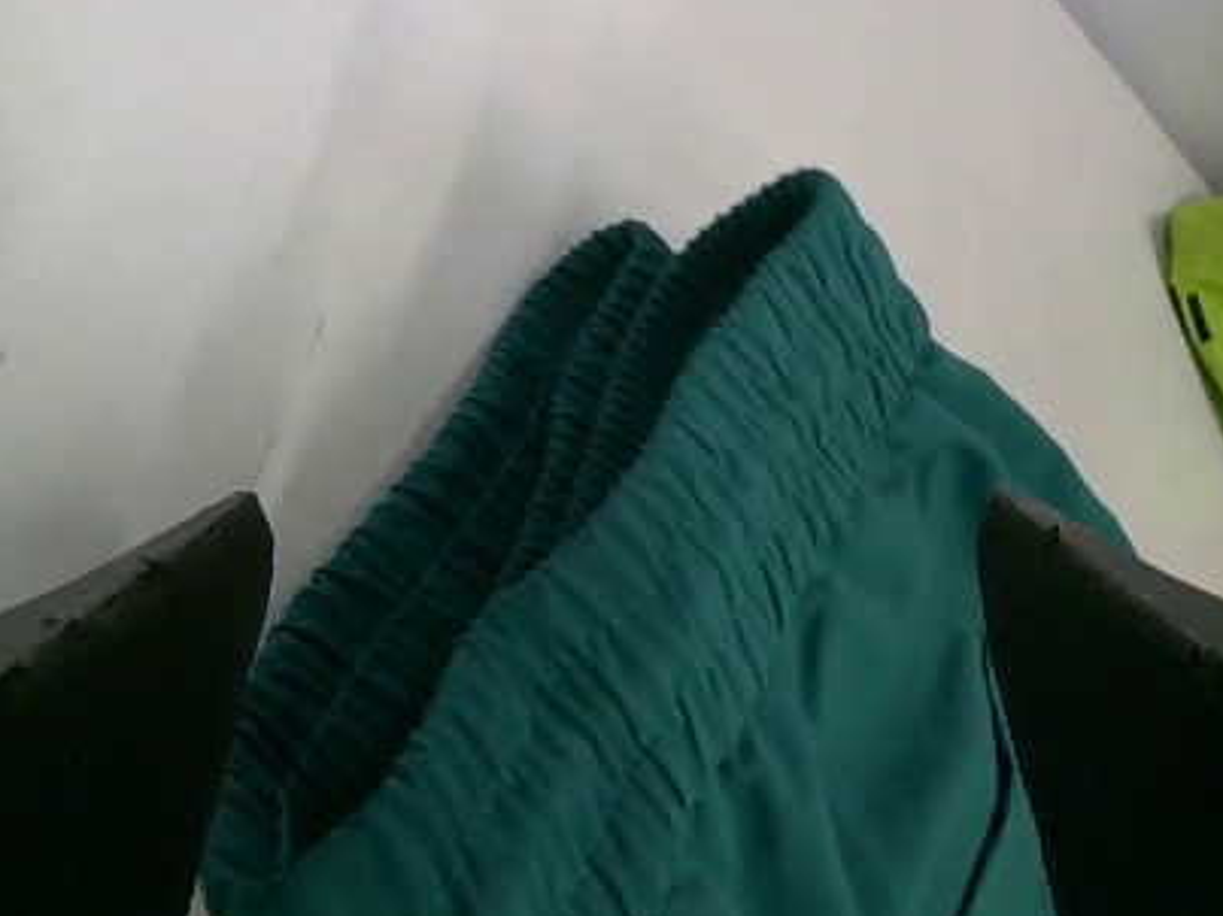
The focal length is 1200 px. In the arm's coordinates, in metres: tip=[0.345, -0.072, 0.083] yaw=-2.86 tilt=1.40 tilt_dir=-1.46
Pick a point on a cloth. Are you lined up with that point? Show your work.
Cloth: at (626, 799)
Spot straight below the gripper: (292, 616)
Offset right in the picture ≈ 0.039 m
Offset up in the picture ≈ -0.029 m
Picture right, in the arm's axes = (cos(yaw), sin(yaw)) = (cos(-2.86), sin(-2.86)) = (-0.961, -0.278)
Picture up, in the arm's axes = (-sin(yaw), cos(yaw)) = (0.278, -0.961)
Move = offset right × picture right + offset up × picture up = 0.039 × (-0.961, -0.278) + (-0.029) × (0.278, -0.961) = (-0.046, 0.017) m
Target = tip + move = (0.345, -0.072) + (-0.046, 0.017) = (0.299, -0.055) m
Distance to move = √((-0.046)² + 0.017²) = 0.049 m
Lined up (within 0.02 m)? 0.049 ≥ 0.02, so no
